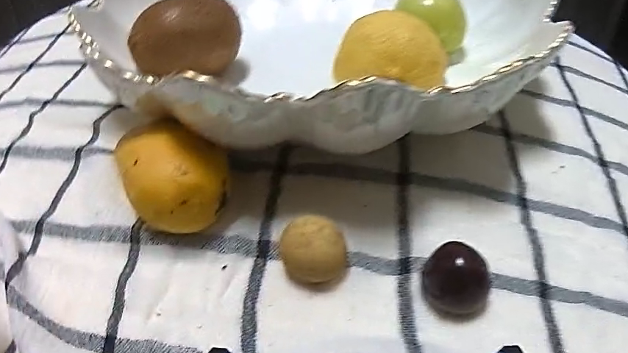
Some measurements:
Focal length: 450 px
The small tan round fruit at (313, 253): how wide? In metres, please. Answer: 0.026 m.
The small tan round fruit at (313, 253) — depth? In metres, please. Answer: 0.170 m.
